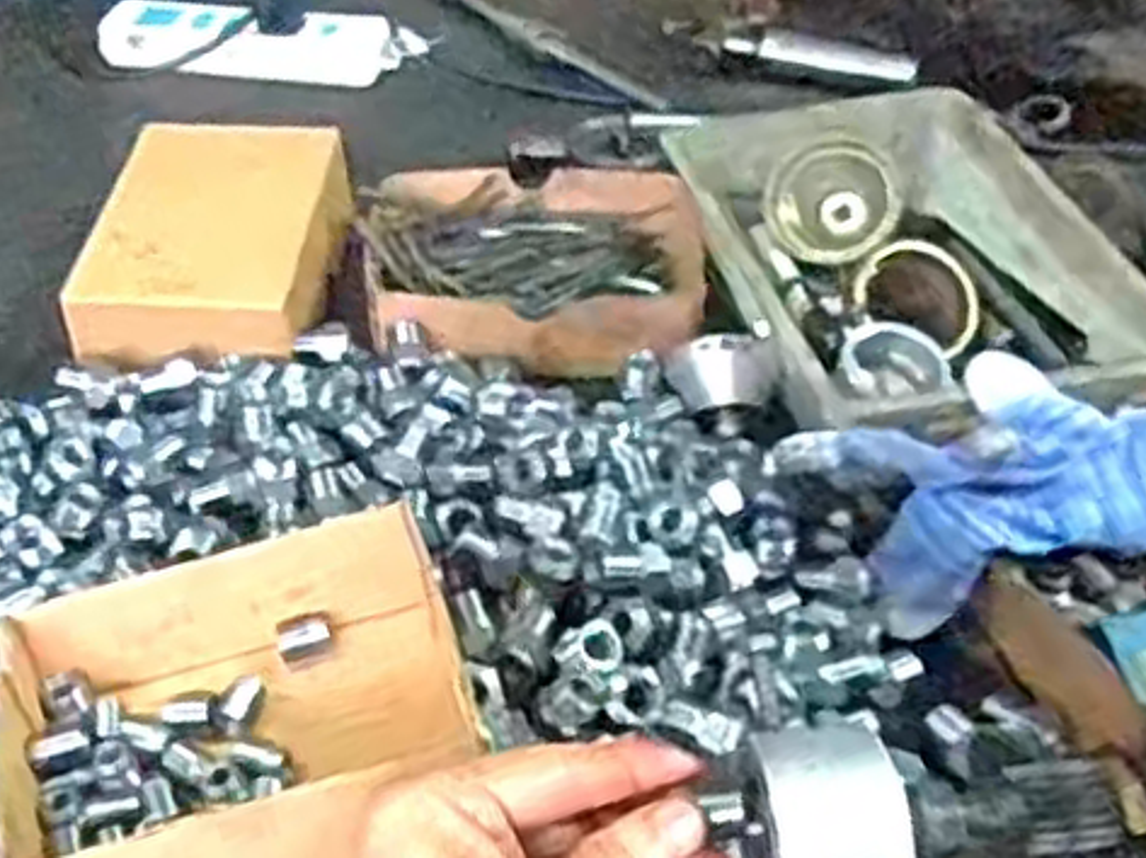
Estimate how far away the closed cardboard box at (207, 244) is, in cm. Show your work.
Edge pixels: (81, 246), (343, 246)
True size ≈ 14.0 cm
Apparent size = 343 − 81 = 262 px
Focal length ≈ 1450 px
Depth = focal length × true size ÷ apparent size = 1450 × 14.0 ÷ 262 = 77.5 cm
